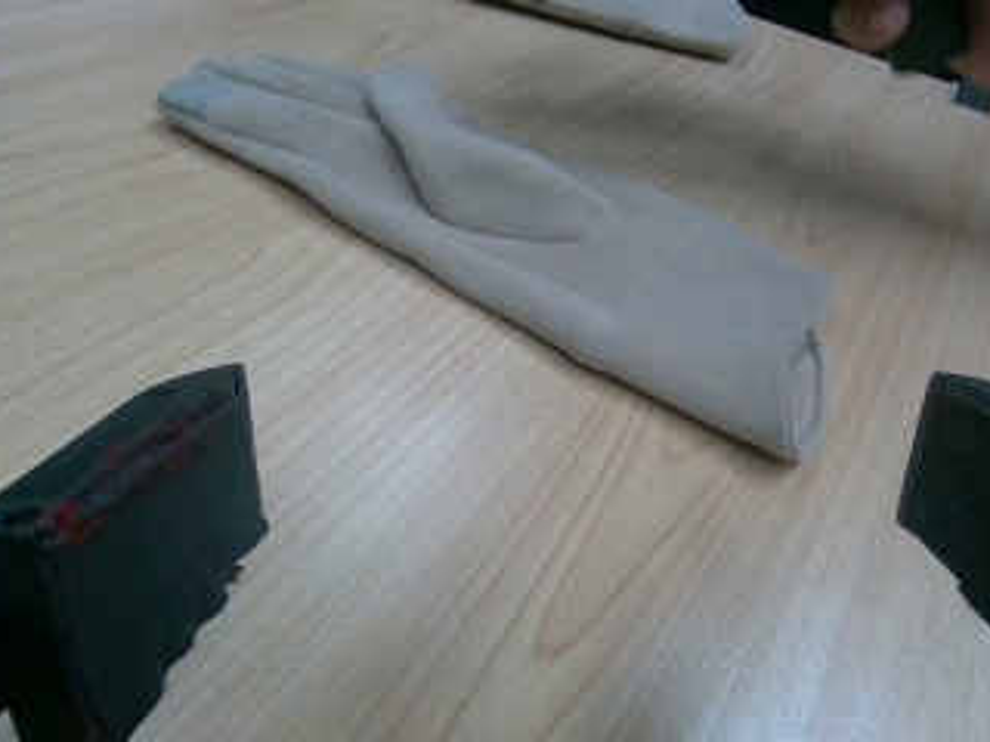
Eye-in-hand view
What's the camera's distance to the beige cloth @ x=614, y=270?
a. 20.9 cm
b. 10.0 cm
a. 20.9 cm
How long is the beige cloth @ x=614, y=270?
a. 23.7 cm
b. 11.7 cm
a. 23.7 cm
